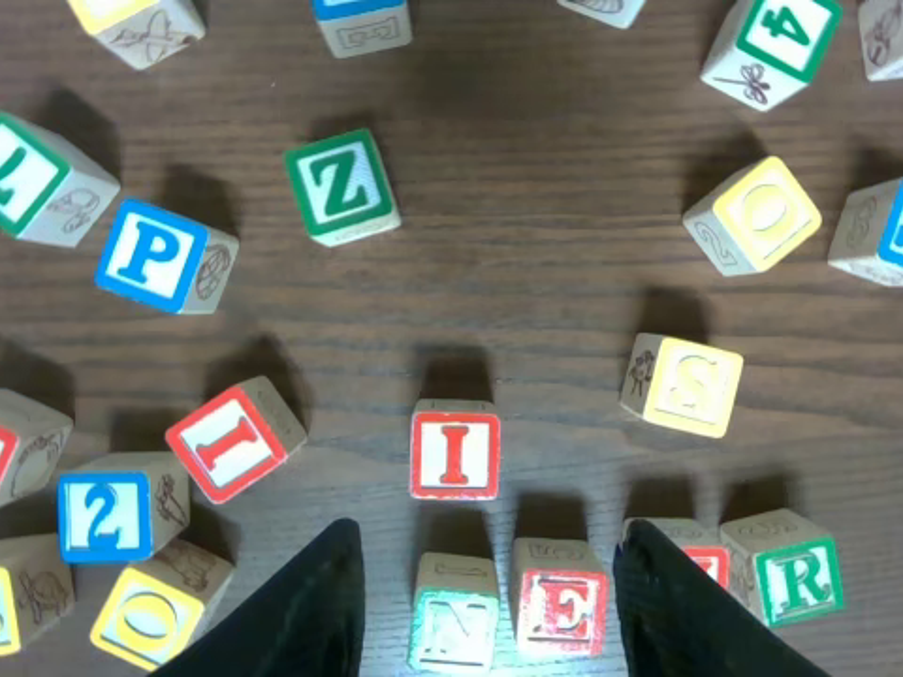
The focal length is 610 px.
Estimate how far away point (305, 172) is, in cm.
19.9
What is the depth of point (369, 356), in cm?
23.3
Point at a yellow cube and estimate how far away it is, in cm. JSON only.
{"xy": [755, 219], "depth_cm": 20.8}
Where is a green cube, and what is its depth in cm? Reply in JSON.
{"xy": [337, 172], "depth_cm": 20.0}
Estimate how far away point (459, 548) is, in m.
0.24
